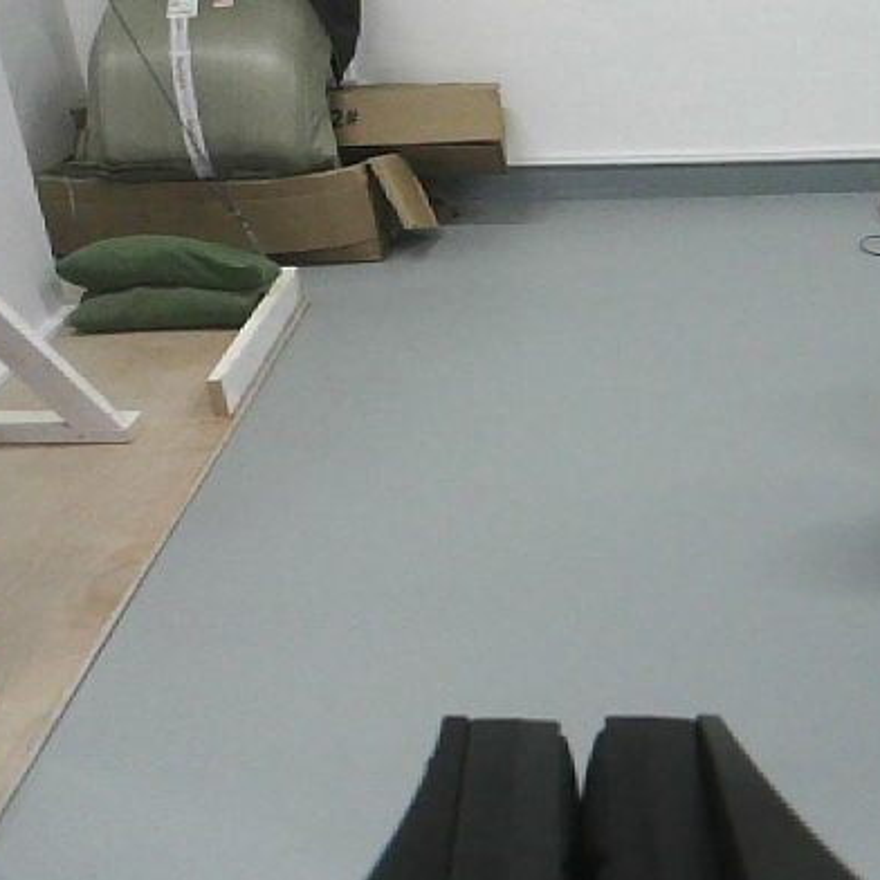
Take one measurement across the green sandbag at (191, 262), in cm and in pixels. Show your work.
Actual size ≈ 46.8 cm
Edges: (59, 262), (272, 262)
Apparent size = 272 - 59 = 213 px
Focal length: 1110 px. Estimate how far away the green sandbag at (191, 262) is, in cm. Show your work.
Depth = focal length × actual size / apparent size = 1110 × 46.8 / 213 = 243.9 cm
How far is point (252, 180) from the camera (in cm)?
287.7
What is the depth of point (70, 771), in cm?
139.1
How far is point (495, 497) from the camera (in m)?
1.947
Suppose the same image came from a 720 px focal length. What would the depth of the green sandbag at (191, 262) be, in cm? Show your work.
Depth = focal length × actual size / apparent size = 720 × 46.8 / 213 = 158.2 cm
